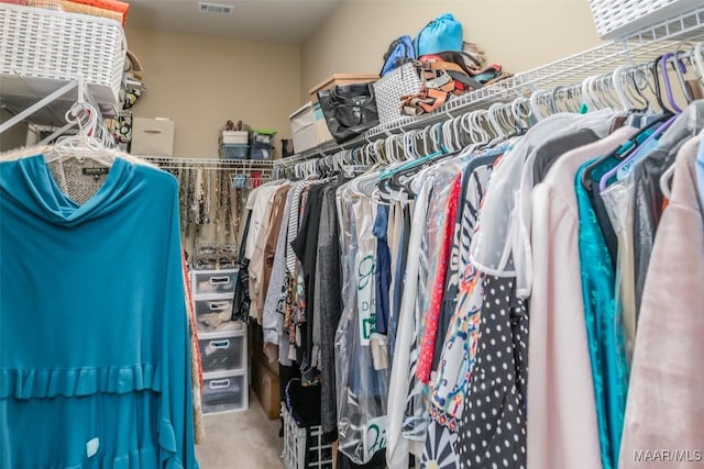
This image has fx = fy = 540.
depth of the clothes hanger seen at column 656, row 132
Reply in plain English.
The clothes hanger seen at column 656, row 132 is at a depth of 1.09 metres.
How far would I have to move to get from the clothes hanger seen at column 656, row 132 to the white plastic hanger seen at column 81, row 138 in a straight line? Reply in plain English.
The estimated distance from the white plastic hanger seen at column 81, row 138 to the clothes hanger seen at column 656, row 132 is 1.44 metres.
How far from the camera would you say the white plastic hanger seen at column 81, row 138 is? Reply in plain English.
The camera is separated from the white plastic hanger seen at column 81, row 138 by 1.53 metres.
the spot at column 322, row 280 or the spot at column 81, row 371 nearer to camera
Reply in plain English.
Of the spot at column 322, row 280 and the spot at column 81, row 371, the lower depth value goes to the spot at column 81, row 371.
